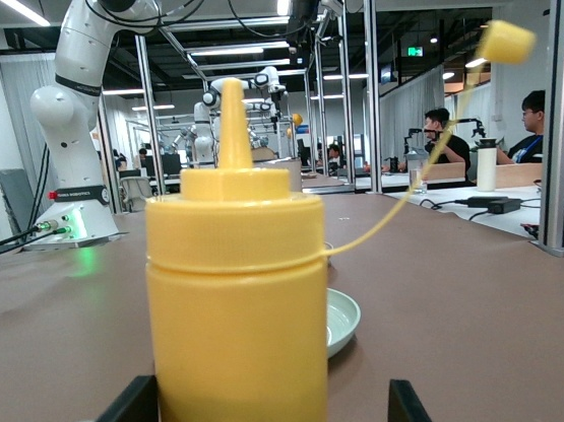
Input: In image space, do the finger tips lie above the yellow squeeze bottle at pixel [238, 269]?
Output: No.
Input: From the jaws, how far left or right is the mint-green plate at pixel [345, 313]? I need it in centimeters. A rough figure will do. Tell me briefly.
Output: 6 centimeters right, approximately.
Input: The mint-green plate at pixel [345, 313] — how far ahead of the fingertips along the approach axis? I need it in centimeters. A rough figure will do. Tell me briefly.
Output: 24 centimeters forward.
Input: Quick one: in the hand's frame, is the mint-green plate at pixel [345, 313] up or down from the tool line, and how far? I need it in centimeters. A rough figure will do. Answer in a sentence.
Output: In the gripper's frame, the vertical correction needed to align with the mint-green plate at pixel [345, 313] is 4 centimeters down.
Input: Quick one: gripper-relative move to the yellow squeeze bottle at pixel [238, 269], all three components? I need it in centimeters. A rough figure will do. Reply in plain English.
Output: 1 centimeter left, 6 centimeters up and 4 centimeters back to reach the yellow squeeze bottle at pixel [238, 269].
